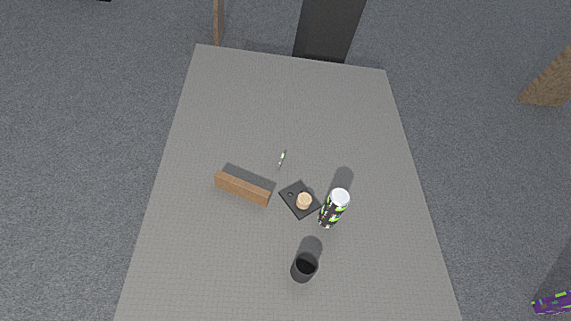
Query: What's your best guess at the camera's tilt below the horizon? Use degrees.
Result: Approx. 52°.
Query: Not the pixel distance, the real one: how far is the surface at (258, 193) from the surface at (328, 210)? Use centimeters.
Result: Approx. 18.8 centimetres.
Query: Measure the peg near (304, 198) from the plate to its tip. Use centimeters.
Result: Approx. 2.6 centimetres.
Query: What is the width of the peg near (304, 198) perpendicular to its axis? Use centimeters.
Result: Approx. 4.0 centimetres.
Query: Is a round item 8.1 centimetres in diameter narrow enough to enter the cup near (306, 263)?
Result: No.
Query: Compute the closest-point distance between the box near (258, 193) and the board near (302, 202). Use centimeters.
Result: Approx. 3.8 centimetres.
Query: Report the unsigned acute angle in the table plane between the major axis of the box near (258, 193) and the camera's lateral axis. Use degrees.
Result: Approx. 21°.
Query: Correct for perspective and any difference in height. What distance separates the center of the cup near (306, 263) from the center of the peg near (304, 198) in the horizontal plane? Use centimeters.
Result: Approx. 18.8 centimetres.
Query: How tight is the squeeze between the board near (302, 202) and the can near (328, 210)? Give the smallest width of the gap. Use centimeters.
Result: Approx. 1.2 centimetres.
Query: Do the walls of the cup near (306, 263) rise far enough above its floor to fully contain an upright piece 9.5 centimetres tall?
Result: No.
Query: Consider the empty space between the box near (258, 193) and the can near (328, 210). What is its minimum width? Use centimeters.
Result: Approx. 14.1 centimetres.
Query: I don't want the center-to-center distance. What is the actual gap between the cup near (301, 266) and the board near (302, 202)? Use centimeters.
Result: Approx. 10.9 centimetres.
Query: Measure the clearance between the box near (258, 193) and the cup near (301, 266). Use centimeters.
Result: Approx. 16.4 centimetres.
